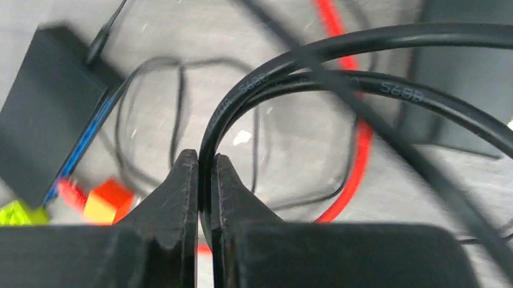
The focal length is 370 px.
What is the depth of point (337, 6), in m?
0.200
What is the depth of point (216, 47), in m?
0.232
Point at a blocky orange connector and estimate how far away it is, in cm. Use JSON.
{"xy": [110, 198], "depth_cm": 27.5}
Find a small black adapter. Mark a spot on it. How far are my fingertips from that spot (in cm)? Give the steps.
Where the fingertips would meet: pixel (206, 160), depth ≈ 14.9 cm
Small black adapter: pixel (59, 101), depth ≈ 25.5 cm
Forward = object depth - fingertip depth = 25.5 - 14.9 = 10.6 cm
Right of the fingertips ≈ -10.3 cm
Down from the fingertips ≈ -2.7 cm
Distance = √(forward² + right² + down²) = √(10.6² + (-10.3)² + (-2.7)²) = 15.0 cm
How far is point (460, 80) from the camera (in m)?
0.163
